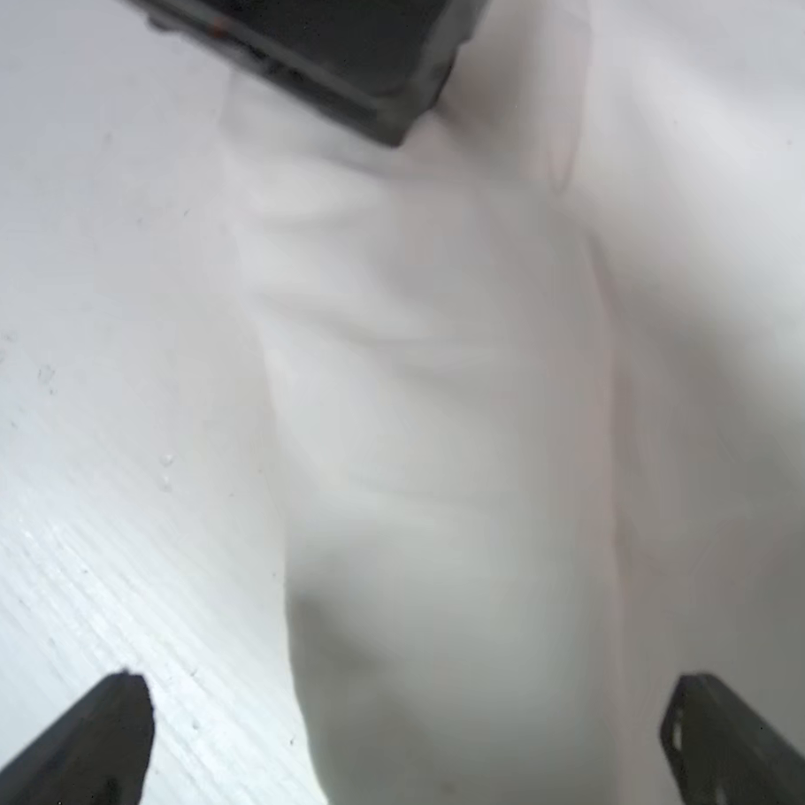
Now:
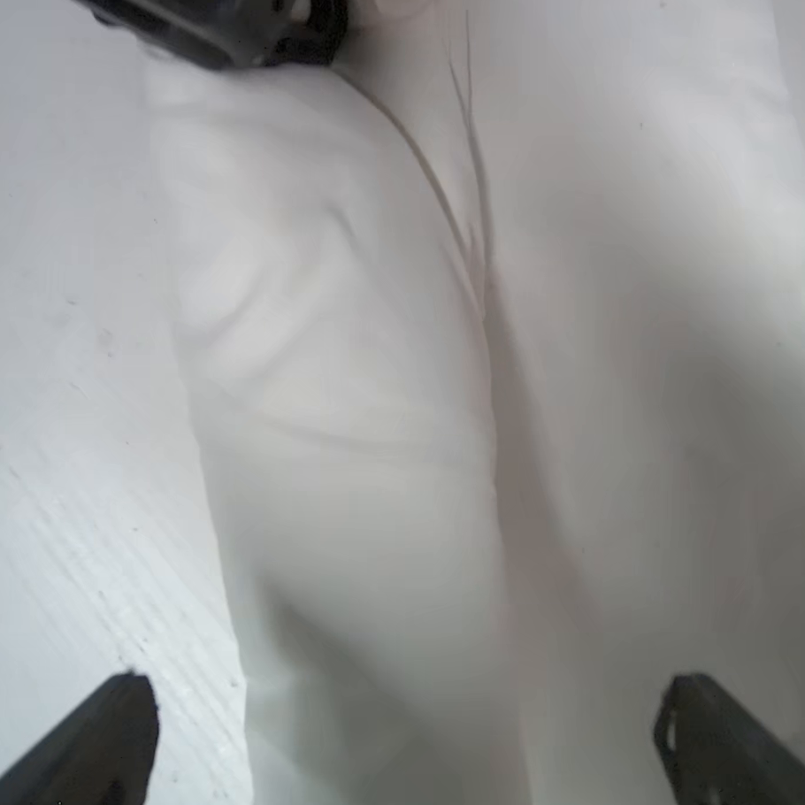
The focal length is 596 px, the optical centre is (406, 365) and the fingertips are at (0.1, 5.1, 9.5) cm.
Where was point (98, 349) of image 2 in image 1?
[39, 386]
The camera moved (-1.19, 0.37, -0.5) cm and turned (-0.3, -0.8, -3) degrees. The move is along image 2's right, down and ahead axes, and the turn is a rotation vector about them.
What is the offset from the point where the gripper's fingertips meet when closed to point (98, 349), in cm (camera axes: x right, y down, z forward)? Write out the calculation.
In image 1: (39, 386)
Lens distortion: small
Corrected for the turn = (39, 386) rotated by (0.3, 0.8, 3) degrees = (50, 364)
Shift in x = 50 - 98 = -48 px
Pixels from centre = 50 - 406 = -356 px
Depth = (focal length × move right - pixels from centre × move ahead) / shift = (596 × (-1.19) - (-356) × (-0.5)) / (-48) = (-709.24 - 178) / (-48) = -887.24 / (-48) = 18.5 cm
Right of the camera = (x - centre x) × depth / focal length = (98 - 406) × 18.5 / 596 = -9.6 cm
Down from the camera = (y - centre y) × depth / focal length = (349 - 365) × 18.5 / 596 = -0.5 cm
Offset = (right, down, depth) - fingertips = (-9.6, -0.5, 18.5) - (0.1, 5.1, 9.5) = (-9.7, -5.6, 9.0) cm
Between the fingers? no
